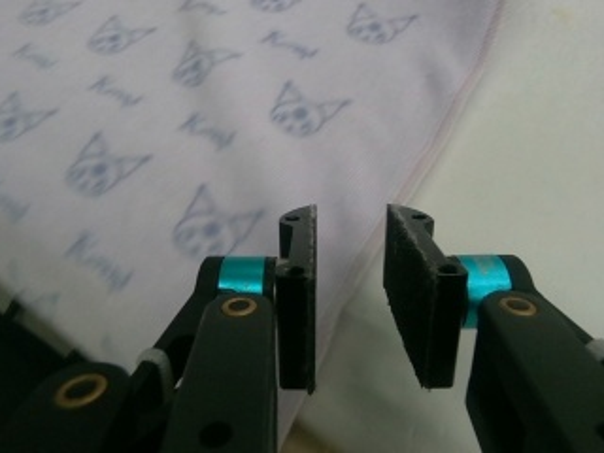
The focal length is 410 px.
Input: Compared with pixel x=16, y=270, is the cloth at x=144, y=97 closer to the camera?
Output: no
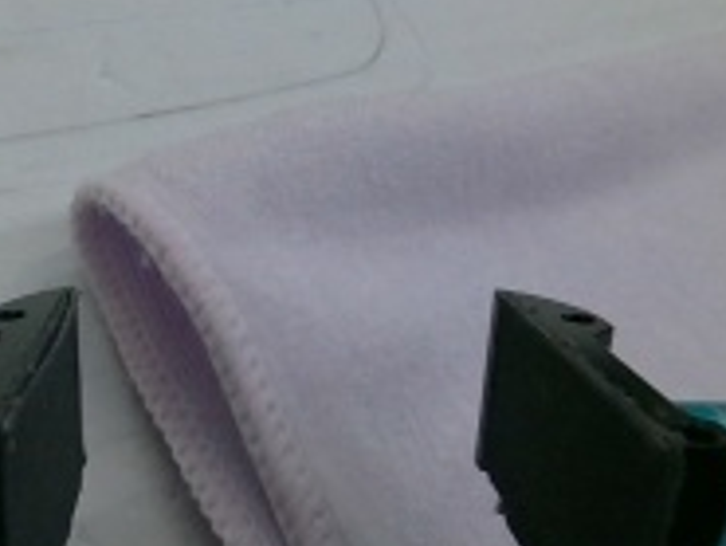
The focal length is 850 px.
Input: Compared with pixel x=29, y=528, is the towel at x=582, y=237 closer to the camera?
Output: no
